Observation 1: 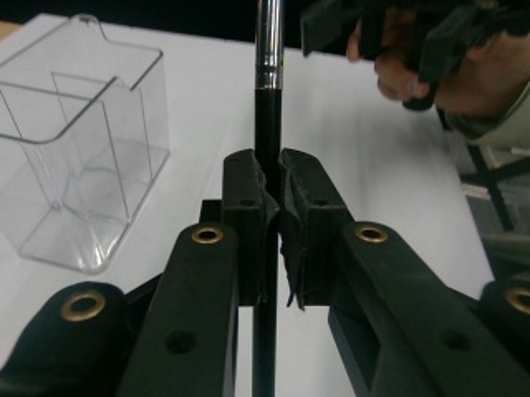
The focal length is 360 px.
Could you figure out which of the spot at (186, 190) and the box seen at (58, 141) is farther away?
The spot at (186, 190) is more distant.
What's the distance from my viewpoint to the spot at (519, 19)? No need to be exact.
Somewhere near 19 centimetres.
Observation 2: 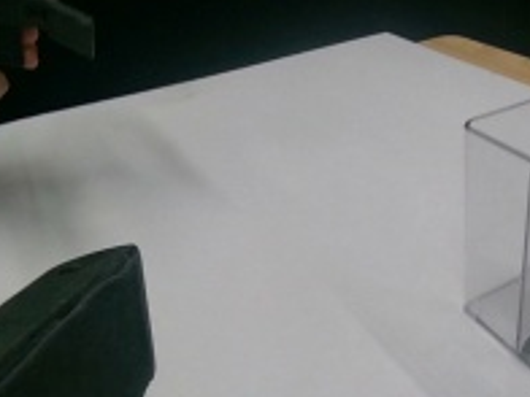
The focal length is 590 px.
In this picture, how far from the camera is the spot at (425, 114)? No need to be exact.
The depth is 50 centimetres.
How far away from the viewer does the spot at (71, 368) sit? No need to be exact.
Maybe 7 centimetres.
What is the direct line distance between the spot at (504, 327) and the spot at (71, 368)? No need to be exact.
About 23 centimetres apart.
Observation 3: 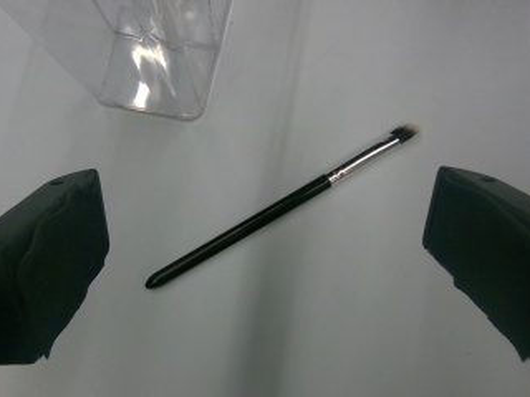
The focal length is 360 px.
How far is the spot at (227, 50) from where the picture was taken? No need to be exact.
Close to 20 centimetres.
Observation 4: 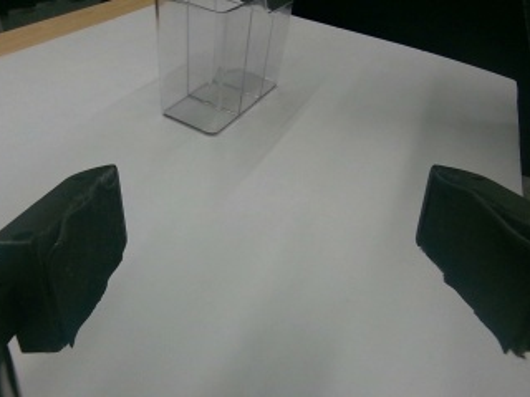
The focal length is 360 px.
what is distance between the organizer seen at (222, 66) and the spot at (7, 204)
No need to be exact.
It comes to 18 centimetres.
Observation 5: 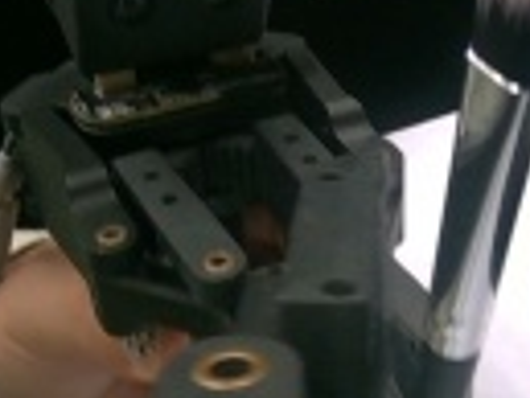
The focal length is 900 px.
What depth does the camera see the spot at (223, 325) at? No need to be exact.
That's 16 centimetres.
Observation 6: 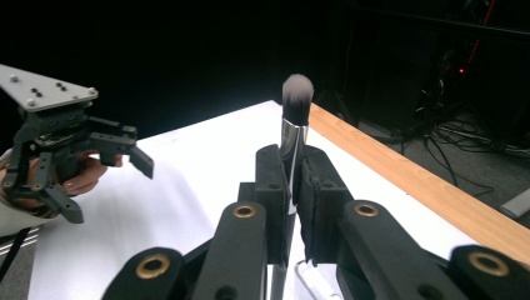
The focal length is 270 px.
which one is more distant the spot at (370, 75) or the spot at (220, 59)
The spot at (370, 75) sits farther back.
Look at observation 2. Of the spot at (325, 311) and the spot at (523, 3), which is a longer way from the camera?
The spot at (523, 3) is deeper.
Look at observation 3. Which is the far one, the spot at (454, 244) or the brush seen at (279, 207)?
My answer is the brush seen at (279, 207).
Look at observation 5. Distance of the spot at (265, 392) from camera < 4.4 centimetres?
no
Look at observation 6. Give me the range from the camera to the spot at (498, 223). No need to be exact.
39 centimetres, roughly.
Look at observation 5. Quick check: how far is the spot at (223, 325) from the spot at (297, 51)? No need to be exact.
They're about 9 centimetres apart.
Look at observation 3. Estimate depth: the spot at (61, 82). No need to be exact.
The spot at (61, 82) sits about 19 centimetres away.
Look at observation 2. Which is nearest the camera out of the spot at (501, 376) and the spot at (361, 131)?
The spot at (501, 376), I think.
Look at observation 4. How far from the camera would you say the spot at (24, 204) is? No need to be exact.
About 23 centimetres from the camera.
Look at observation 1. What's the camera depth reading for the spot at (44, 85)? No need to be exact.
Somewhere near 21 centimetres.
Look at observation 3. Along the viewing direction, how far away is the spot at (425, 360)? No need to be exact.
17 centimetres or so.
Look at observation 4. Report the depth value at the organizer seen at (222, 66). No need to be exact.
Roughly 27 centimetres.
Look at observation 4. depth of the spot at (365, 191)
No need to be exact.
Around 29 centimetres.
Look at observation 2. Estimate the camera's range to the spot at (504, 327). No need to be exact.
It's about 25 centimetres away.
